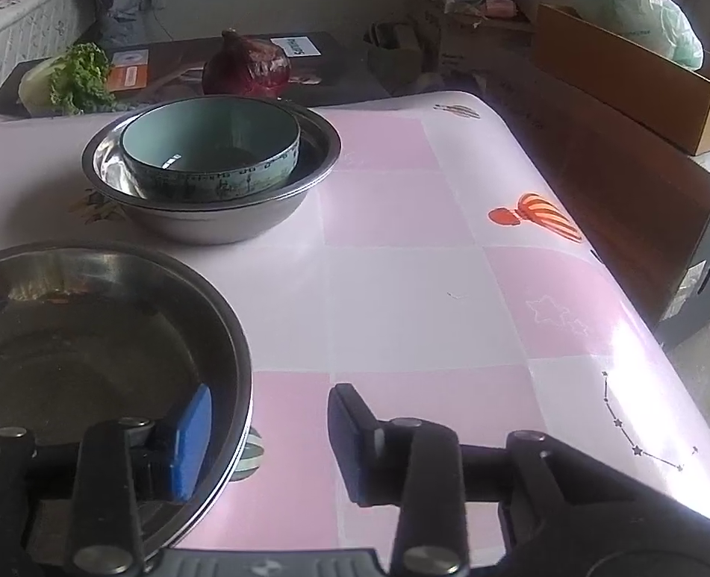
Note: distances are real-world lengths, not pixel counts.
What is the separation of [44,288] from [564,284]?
307 mm

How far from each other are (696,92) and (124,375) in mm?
846

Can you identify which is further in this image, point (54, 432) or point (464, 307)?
point (464, 307)

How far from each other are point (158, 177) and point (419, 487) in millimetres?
269

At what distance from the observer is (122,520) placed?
6.2 centimetres

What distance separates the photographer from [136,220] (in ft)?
1.069

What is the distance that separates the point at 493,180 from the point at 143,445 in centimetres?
39.5

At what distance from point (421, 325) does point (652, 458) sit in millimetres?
145

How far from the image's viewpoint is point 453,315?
310 millimetres

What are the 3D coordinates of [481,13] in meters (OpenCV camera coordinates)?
(0.376, -0.754, 1.404)

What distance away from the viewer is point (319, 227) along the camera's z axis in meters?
0.365

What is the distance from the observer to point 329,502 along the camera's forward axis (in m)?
0.219

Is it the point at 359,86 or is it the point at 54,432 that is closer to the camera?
the point at 54,432

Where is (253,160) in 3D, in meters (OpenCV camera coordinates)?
(-0.067, -0.086, 0.366)

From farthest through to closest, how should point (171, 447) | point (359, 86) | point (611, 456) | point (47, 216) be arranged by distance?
point (359, 86) > point (47, 216) > point (611, 456) > point (171, 447)

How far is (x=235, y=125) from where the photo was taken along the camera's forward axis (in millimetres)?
374

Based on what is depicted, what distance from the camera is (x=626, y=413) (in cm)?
26.3

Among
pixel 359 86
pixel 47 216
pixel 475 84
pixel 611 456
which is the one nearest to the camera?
pixel 611 456

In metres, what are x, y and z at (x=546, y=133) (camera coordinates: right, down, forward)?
(0.370, -0.287, 0.992)

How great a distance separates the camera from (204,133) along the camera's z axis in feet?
1.221

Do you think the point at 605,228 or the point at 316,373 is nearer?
the point at 316,373

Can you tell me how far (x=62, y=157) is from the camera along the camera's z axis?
417mm

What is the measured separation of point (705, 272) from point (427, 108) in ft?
2.084
